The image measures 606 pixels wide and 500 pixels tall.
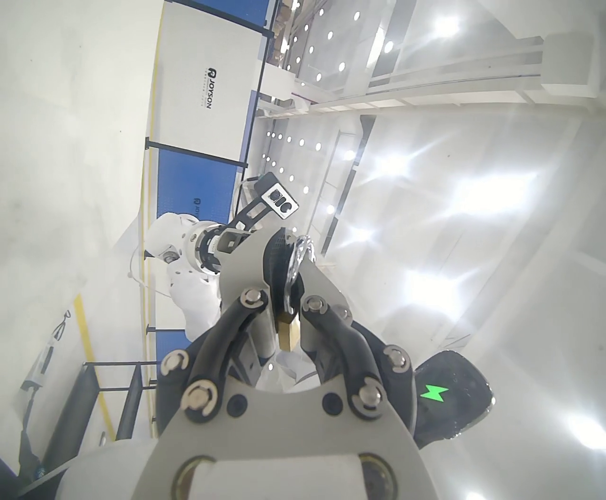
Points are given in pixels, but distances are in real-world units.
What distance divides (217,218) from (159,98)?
1533 millimetres

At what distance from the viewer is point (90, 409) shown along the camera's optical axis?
5.350ft

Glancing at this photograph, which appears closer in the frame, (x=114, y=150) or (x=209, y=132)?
(x=114, y=150)

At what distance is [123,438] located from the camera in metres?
1.424

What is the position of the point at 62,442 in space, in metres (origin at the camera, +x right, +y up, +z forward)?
(-1.475, -1.227, 1.248)

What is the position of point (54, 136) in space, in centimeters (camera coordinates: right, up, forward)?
(-25.3, 11.9, 21.7)

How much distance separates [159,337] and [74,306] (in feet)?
10.088

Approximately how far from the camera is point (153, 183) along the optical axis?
2.851 m

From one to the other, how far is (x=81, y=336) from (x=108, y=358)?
79.2cm

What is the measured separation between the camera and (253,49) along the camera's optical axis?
92.03 inches

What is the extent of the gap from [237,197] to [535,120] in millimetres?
5815

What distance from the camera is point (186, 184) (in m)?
2.926

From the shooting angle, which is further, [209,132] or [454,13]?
[454,13]

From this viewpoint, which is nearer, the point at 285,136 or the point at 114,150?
the point at 114,150

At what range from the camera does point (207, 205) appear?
310.0 centimetres

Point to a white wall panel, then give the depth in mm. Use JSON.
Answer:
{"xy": [208, 90], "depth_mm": 2462}

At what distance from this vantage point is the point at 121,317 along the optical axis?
8.628 ft

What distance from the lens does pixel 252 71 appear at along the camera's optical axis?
8.006ft
